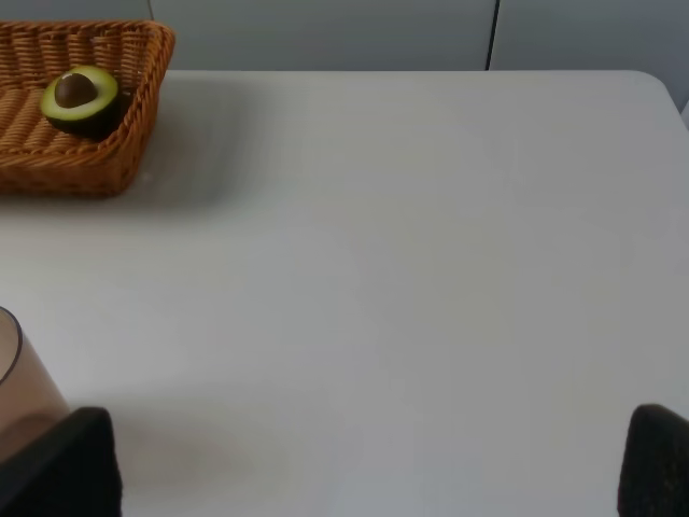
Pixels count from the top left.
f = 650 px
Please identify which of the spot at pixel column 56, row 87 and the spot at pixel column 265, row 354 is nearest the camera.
the spot at pixel column 265, row 354

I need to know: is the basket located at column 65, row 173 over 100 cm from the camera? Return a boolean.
false

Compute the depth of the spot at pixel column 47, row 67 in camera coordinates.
roughly 60.1 cm

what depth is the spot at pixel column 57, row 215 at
roughly 52.2 cm

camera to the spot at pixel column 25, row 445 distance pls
roughly 35.2 cm

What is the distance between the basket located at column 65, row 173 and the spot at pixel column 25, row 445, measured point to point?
roughly 21.5 cm

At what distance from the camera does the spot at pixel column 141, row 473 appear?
roughly 38.2 cm

